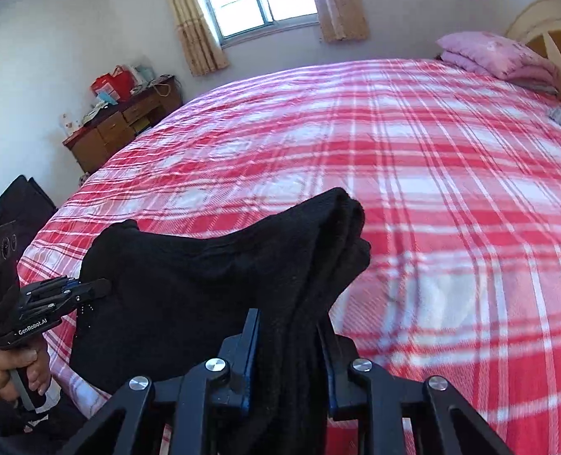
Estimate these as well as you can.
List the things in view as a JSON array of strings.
["bed", "plaid bedspread", "black cloth", "gripper", "pillows", "wooden dresser", "window", "curtains", "hand", "black device"]

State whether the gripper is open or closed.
It looks open.

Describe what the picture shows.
A black gripper is at a crumpled black cloth on a bed with a red and white plaid cover, with a wooden dresser and a curtained window in the background.

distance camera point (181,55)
205.4 cm

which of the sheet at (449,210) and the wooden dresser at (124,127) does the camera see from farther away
the wooden dresser

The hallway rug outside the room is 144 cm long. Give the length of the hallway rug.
144 cm

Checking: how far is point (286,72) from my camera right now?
117.6 cm

